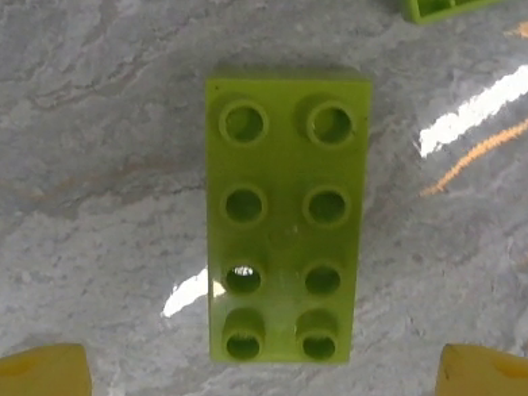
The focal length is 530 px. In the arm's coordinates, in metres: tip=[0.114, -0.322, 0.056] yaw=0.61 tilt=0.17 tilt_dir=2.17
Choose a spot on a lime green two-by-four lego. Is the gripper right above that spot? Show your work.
Lime green two-by-four lego: at (288, 218)
Where the gripper would land: (262, 310)
Offset right in the picture: about 0.005 m
Offset up in the picture: about 0.022 m
Picture right, in the arm's axes = (cos(yaw), sin(yaw)) = (cos(0.61), sin(0.61)) = (0.820, 0.573)
Picture up, in the arm's axes = (-sin(yaw), cos(yaw)) = (-0.573, 0.820)
Move = offset right * picture right + offset up * picture up = 0.005 * (0.820, 0.573) + 0.022 * (-0.573, 0.820) = (-0.009, 0.021) m
New position = tip + move = (0.114, -0.322) + (-0.009, 0.021) = (0.105, -0.301) m
Length of the move = sqrt((-0.009)^2 + 0.021^2) = 0.023 m
Lined up (within 0.02 m)? 0.023 >= 0.02, so no
